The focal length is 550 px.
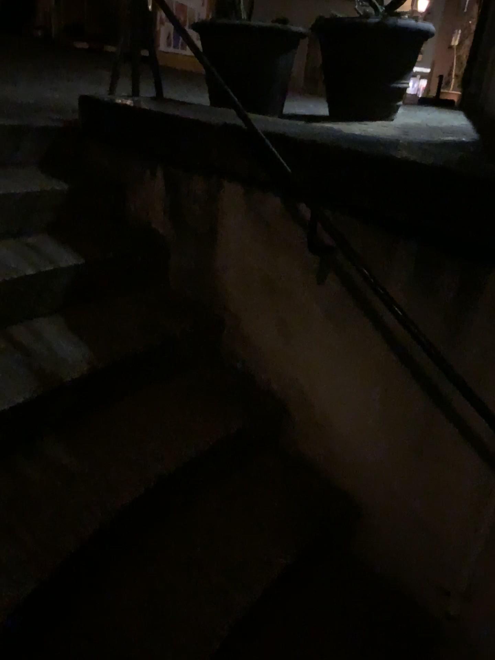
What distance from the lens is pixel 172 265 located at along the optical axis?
2074mm

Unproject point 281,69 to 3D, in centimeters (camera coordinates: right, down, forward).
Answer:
(15, -108, 234)

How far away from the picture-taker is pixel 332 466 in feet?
5.58

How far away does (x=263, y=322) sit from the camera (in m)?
1.77

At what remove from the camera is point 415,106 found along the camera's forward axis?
11.1 ft

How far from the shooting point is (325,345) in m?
1.60

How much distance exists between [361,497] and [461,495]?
0.33 metres

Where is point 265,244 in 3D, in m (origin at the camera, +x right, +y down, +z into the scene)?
(0.06, -0.24, 1.69)

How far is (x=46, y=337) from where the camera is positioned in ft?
5.35

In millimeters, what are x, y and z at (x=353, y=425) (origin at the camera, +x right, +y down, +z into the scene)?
(310, 298, 1598)

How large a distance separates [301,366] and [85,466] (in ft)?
2.26

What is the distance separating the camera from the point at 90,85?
4.12m

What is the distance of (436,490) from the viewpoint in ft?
4.73

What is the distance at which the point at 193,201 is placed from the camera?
1912 mm
